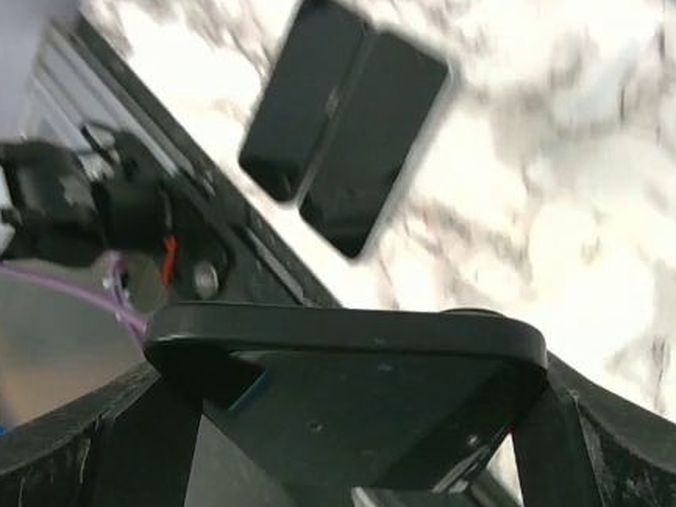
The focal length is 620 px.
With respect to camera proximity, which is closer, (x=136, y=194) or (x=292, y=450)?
(x=292, y=450)

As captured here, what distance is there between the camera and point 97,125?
2.052 feet

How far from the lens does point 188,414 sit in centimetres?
13.3

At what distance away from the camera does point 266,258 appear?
1.594 ft

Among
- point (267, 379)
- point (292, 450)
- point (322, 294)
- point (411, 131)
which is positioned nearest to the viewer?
point (267, 379)

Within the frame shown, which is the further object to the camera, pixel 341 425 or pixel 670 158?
pixel 670 158

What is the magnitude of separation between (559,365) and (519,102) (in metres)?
0.255

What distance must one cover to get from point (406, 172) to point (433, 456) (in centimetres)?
26.3

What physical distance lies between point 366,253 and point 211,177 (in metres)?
0.178

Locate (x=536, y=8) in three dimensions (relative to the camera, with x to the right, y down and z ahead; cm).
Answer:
(10.9, -13.4, 32.9)

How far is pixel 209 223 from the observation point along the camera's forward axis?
523mm

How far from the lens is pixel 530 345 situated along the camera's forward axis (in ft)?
0.327

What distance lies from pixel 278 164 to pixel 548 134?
20.4cm

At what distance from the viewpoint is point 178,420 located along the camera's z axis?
4.96 inches

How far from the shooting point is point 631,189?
11.83 inches

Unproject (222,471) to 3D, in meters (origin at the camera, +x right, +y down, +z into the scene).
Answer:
(-0.097, 0.185, 0.524)

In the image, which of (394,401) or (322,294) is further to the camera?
(322,294)

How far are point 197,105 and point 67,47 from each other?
237 mm

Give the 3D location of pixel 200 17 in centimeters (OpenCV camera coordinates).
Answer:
(-11.4, -19.6, 52.1)

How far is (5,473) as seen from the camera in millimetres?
72

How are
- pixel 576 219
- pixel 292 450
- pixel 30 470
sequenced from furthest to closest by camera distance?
pixel 576 219, pixel 292 450, pixel 30 470

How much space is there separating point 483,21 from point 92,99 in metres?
0.438

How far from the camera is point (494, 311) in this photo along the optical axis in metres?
0.354
